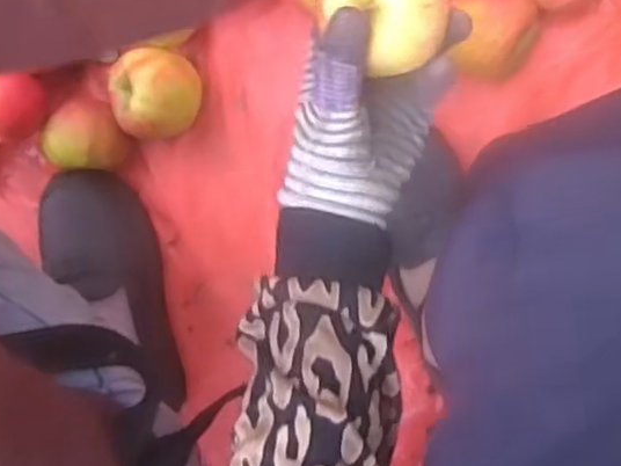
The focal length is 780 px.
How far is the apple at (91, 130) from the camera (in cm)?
66.3
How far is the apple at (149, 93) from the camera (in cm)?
64.7
